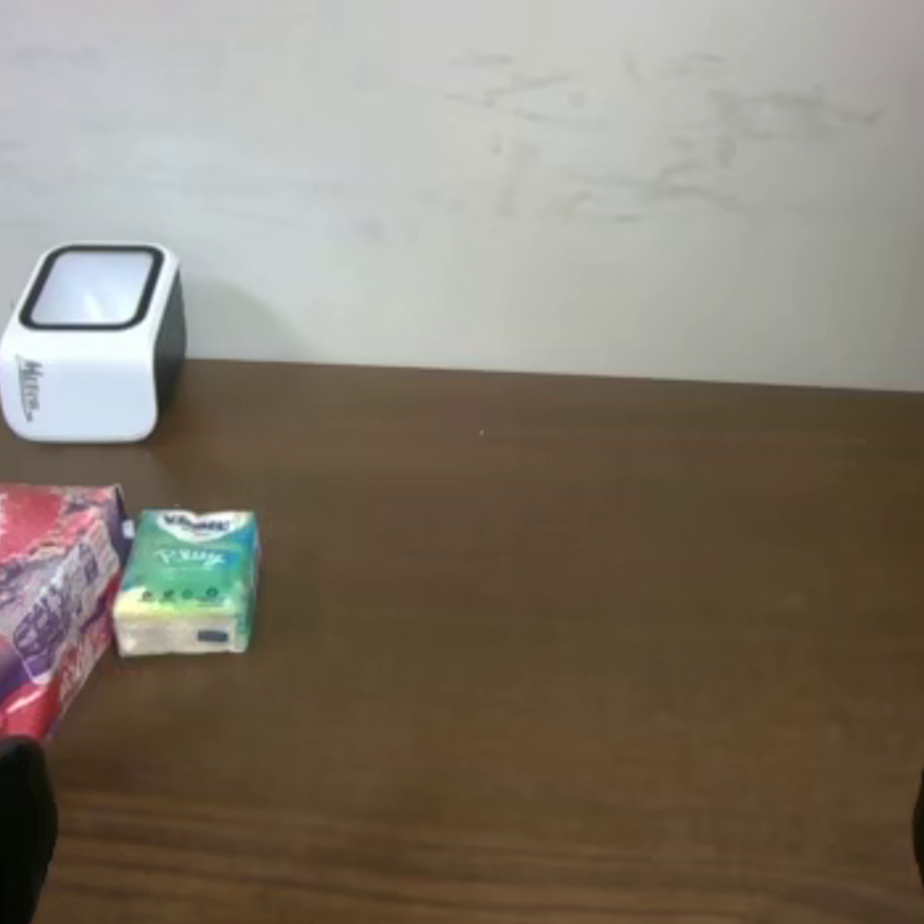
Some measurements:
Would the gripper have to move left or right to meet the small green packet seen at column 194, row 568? left
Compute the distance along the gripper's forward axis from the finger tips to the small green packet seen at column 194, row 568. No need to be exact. 24 cm
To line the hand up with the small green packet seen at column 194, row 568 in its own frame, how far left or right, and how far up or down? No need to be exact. left: 12 cm; down: 12 cm
